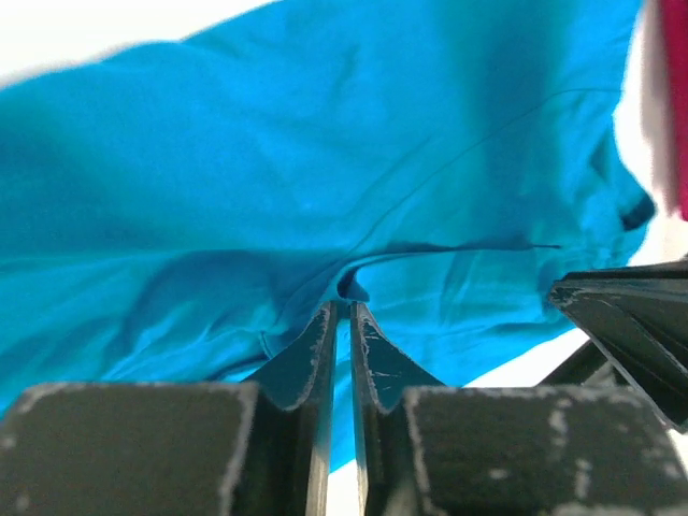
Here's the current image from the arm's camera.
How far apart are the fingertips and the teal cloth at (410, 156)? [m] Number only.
0.077
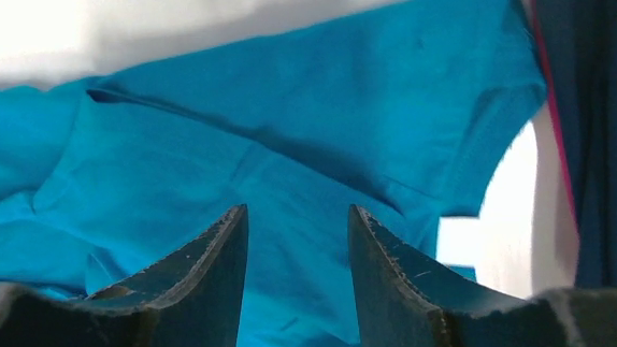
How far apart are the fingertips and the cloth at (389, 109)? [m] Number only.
0.075
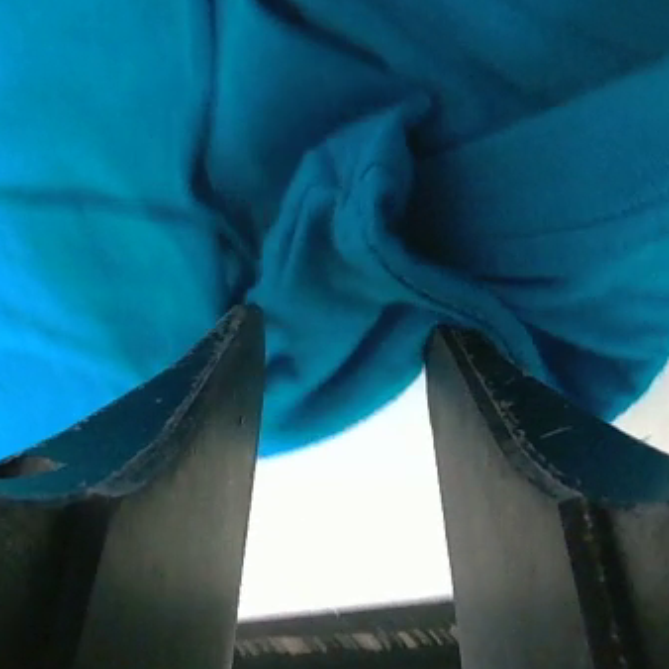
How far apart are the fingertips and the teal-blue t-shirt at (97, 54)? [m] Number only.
0.075
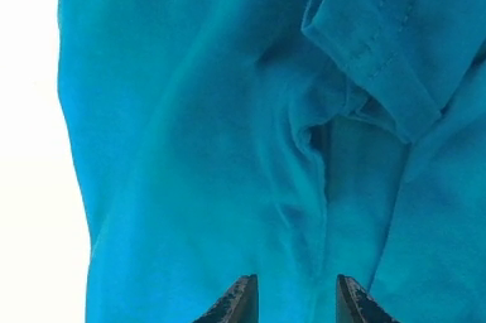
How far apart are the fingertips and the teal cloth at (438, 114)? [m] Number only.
0.062
